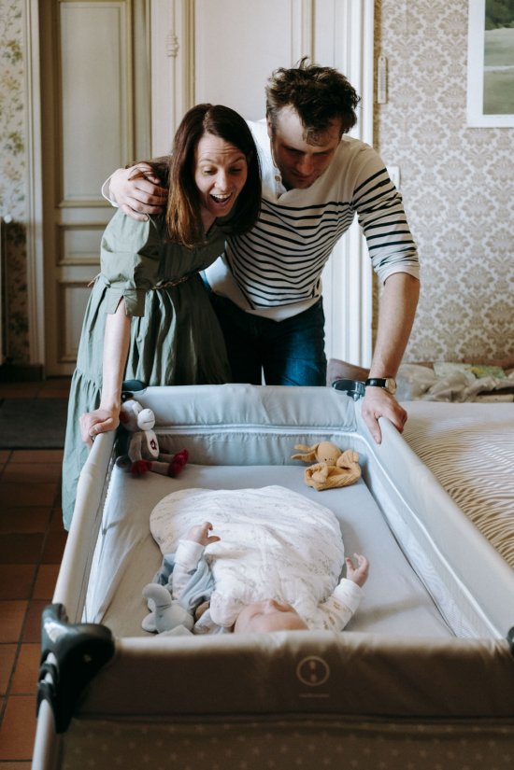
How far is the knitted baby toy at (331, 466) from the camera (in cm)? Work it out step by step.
Endpoints: (291, 458), (359, 458)
Physical size ≈ 13.2 cm
Apparent size = 359 - 291 = 68 px
Focal length ≈ 870 px
Distance from the camera = focal length × physical size / apparent size = 870 × 13.2 / 68 = 168.9 cm
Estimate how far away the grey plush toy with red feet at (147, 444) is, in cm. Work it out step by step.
Endpoints: (134, 399), (135, 477)
Physical size ≈ 15.3 cm
Apparent size = √((135 - 134)² + (477 - 399)²) = 78 px
Distance from the camera = focal length × physical size / apparent size = 870 × 15.3 / 78 = 170.7 cm
